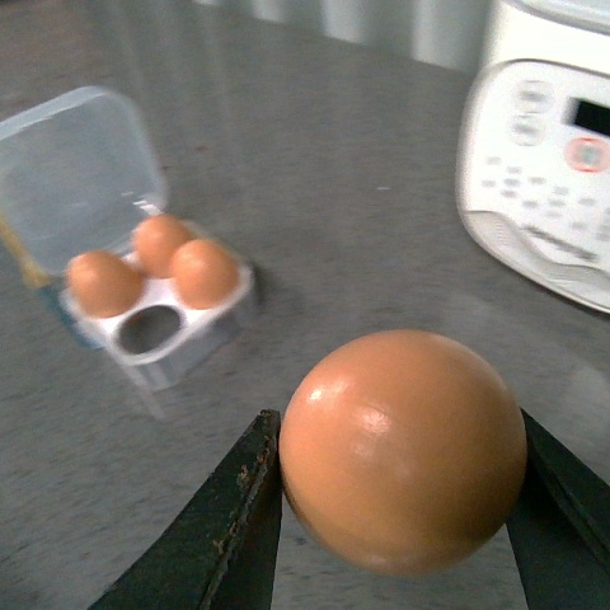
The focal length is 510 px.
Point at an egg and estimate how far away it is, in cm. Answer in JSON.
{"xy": [403, 432], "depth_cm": 7.5}
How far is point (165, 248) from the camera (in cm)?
33.1
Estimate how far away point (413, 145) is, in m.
0.49
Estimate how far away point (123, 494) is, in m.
0.28
